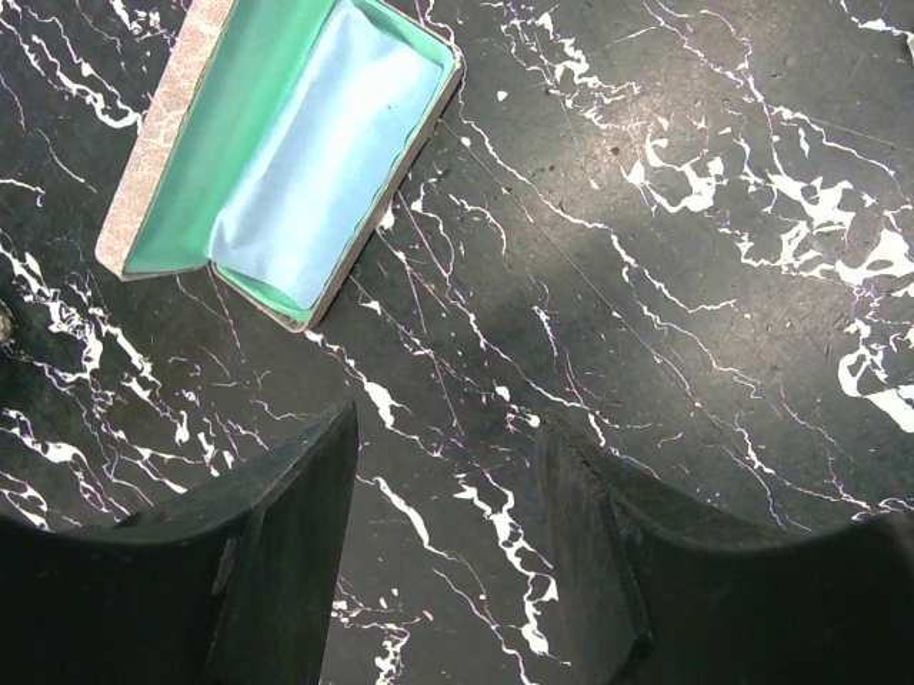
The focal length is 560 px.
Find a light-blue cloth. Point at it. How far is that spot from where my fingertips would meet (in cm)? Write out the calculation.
Where the fingertips would meet: at (439, 417), depth ≈ 14.9 cm
Light-blue cloth: at (293, 213), depth ≈ 28.9 cm
Ahead = object depth - fingertip depth = 28.9 - 14.9 = 14.0 cm
Right of the fingertips ≈ -7.7 cm
Down from the fingertips ≈ -8.8 cm
Straight-line distance = sqrt(ahead^2 + right^2 + down^2) = sqrt(14.0^2 + (-7.7)^2 + (-8.8)^2) = 18.2 cm
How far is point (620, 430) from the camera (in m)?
0.284
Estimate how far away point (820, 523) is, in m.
0.270
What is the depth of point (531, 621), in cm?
31.8
